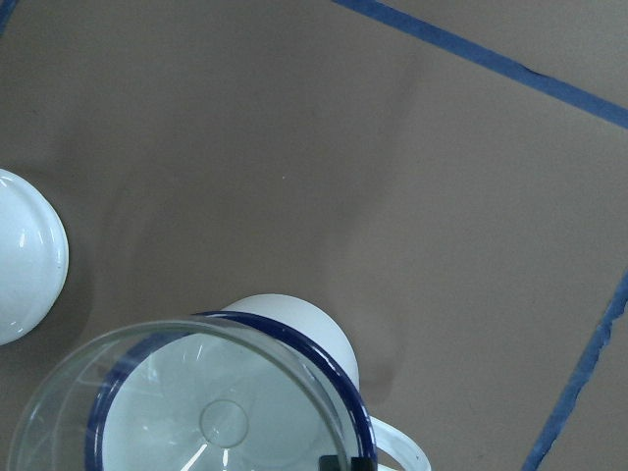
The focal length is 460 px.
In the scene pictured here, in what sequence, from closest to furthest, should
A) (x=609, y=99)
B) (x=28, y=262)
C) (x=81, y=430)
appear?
(x=81, y=430), (x=609, y=99), (x=28, y=262)

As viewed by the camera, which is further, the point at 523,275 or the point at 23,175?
the point at 23,175

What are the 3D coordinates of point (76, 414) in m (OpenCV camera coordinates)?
(-0.100, 0.074, 0.190)

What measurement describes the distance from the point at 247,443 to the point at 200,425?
0.022m

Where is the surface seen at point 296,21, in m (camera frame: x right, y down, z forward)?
(-0.010, -0.123, 0.259)

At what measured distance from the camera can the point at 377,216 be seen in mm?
258

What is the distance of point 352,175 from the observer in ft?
0.850

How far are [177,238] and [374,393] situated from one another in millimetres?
146

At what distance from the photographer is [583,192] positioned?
24.8 centimetres

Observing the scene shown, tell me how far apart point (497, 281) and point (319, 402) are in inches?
5.23

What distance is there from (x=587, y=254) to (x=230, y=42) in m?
0.233

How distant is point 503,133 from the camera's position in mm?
251

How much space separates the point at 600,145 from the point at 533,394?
0.465ft

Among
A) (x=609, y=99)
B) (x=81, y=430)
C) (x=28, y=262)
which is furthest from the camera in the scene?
(x=28, y=262)

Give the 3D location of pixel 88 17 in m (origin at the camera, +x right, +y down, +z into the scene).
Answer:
(-0.134, -0.131, 0.270)

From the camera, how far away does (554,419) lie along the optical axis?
0.253 m

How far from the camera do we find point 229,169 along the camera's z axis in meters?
0.265

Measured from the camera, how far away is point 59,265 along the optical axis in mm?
269

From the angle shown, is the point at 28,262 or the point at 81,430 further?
the point at 28,262

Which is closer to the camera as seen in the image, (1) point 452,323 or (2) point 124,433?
(2) point 124,433

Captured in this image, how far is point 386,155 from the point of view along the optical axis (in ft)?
0.843

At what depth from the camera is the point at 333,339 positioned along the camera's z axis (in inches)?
9.78

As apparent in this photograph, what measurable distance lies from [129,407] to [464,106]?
8.90 inches
